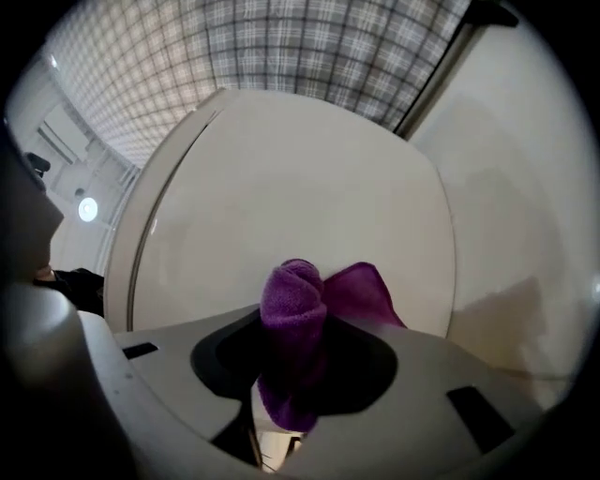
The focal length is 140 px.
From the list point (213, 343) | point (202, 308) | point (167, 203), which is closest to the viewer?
point (213, 343)

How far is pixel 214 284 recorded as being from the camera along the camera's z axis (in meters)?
0.139

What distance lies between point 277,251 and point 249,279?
4.2 centimetres

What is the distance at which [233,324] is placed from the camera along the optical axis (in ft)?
0.209

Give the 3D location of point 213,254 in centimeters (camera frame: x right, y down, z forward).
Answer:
(-9.3, 1.8, 14.5)

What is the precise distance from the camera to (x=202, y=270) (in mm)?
140

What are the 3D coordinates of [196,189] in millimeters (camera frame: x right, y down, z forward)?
(-129, -63, 157)

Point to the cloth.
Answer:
(292, 295)

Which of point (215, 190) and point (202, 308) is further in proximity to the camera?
point (215, 190)

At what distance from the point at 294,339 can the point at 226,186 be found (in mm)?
175

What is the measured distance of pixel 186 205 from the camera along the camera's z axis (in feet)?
0.500

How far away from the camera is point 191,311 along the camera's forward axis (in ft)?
0.421

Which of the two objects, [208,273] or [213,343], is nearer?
[213,343]

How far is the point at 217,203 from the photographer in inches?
6.10

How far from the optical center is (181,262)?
0.140 meters

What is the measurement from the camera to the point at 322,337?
0.078 meters

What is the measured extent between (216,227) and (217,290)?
70 millimetres

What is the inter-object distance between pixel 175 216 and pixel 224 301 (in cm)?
12.5
